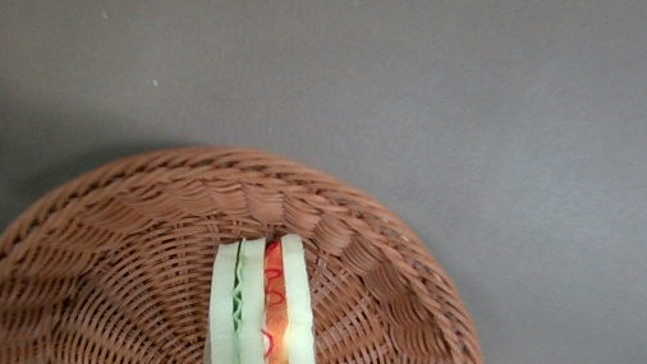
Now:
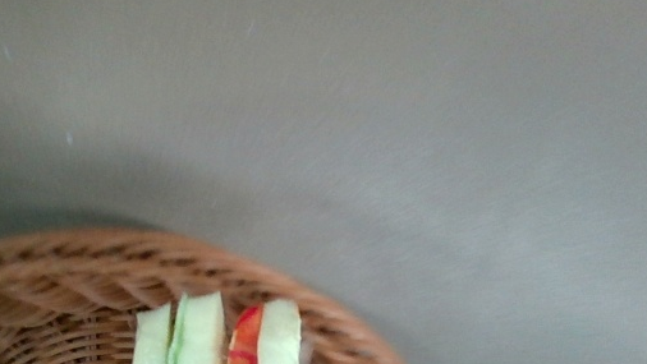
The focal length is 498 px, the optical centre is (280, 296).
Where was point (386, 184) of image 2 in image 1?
[407, 107]
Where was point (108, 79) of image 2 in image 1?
[183, 32]
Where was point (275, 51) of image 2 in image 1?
[315, 1]
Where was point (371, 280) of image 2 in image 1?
[396, 187]
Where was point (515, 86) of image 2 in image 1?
[513, 19]
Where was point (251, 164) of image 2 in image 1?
[298, 96]
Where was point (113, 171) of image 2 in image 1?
[190, 107]
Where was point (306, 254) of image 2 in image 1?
[344, 168]
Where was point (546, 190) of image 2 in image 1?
[539, 106]
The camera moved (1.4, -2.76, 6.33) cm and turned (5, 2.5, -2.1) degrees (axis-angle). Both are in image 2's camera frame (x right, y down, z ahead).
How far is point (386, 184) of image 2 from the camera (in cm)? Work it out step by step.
Same point in image 1: (407, 107)
Lens distortion: small
Without the rotation = (407, 107) rotated by (-5, -2.5, 2.1) degrees = (387, 161)
Shift in y = 161 - 184 = -23 px
Pixels from centre = 161 - 296 = -135 px
Depth = (focal length * move down - pixels from centre * move ahead) / shift = (498 * (-2.76) - (-135) * 6.33) / (-23) = (-1374.48 - (-854.55)) / (-23) = -519.93 / (-23) = 22.6 cm
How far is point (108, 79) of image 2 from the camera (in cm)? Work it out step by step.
Same point in image 1: (183, 32)
Lens distortion: small
Without the rotation = (183, 32) rotated by (-5, -2.5, 2.1) degrees = (173, 80)
Shift in x = 173 - 108 = 65 px
Pixels from centre = 173 - 280 = -107 px
Depth = (focal length * move right - pixels from centre * move ahead) / shift = (498 * 1.4 - (-107) * 6.33) / 65 = (697.2 - (-677.31)) / 65 = 1374.51 / 65 = 21.1 cm
